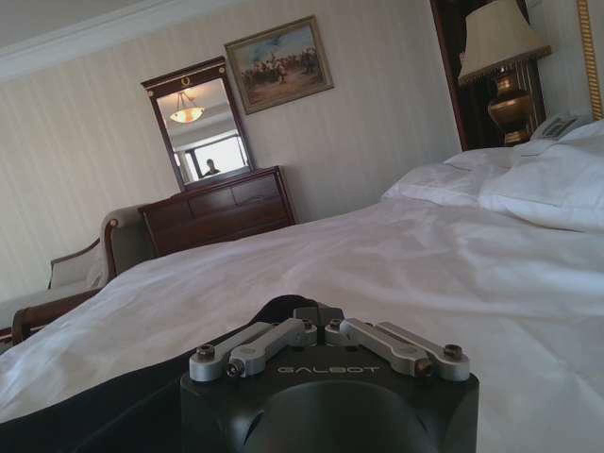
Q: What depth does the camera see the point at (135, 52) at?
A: 3.13 metres.
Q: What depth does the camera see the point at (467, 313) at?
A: 0.40 metres.
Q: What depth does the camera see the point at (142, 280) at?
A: 1.09 metres.
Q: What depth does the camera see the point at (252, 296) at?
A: 0.65 metres.
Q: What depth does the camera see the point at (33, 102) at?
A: 3.21 metres.
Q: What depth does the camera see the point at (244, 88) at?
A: 3.15 metres.
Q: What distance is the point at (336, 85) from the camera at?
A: 3.14 metres.
